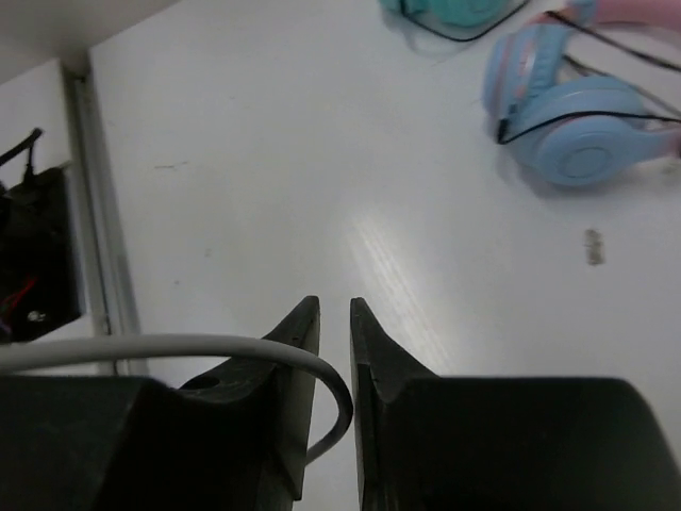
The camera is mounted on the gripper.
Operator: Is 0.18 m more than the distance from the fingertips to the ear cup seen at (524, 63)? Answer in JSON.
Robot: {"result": false}
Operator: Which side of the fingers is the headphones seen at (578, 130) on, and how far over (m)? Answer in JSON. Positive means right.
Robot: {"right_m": 0.163}
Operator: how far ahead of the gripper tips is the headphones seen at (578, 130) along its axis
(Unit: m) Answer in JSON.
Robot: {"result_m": 0.170}
